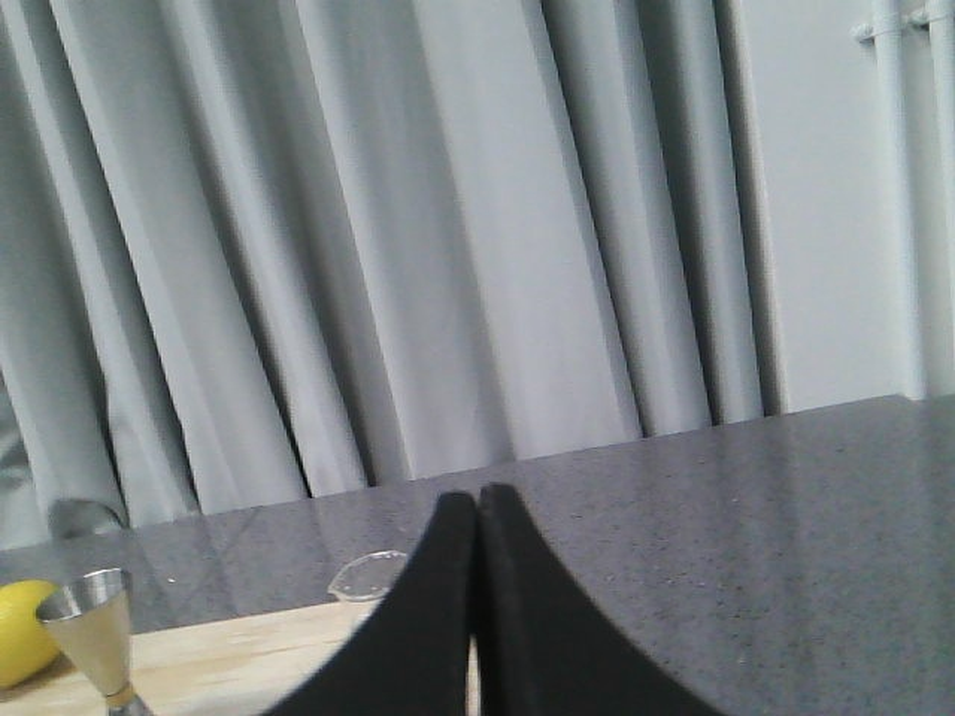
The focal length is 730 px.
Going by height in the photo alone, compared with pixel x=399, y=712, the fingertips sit higher.
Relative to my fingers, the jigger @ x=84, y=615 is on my left.
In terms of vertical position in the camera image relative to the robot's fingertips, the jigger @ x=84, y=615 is further down.
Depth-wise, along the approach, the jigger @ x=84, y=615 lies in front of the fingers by 20.3 centimeters.
